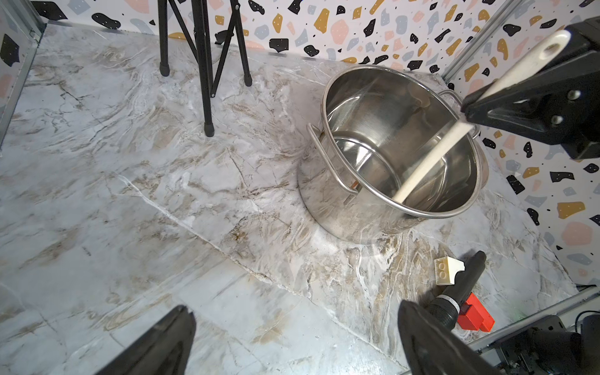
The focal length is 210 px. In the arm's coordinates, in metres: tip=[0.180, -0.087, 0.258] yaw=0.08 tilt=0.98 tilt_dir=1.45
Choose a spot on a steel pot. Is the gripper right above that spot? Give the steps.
Steel pot: at (386, 119)
Spot straight below the gripper: (250, 313)
Offset right in the image ~ 0.241 m
Offset up in the image ~ 0.336 m
Image right, in the arm's axes = (cos(yaw), sin(yaw)) = (cos(0.08), sin(0.08)) = (0.997, 0.080)
Image up, in the arm's axes = (-sin(yaw), cos(yaw)) = (-0.080, 0.997)
Move = offset right * image right + offset up * image up = 0.241 * (0.997, 0.080) + 0.336 * (-0.080, 0.997) = (0.213, 0.354) m
Goal = tip + move = (0.180, -0.087) + (0.213, 0.354) = (0.393, 0.267) m
Distance to move = sqrt(0.213**2 + 0.354**2) = 0.413 m
Lined up (within 0.02 m)? 0.413 >= 0.02, so no
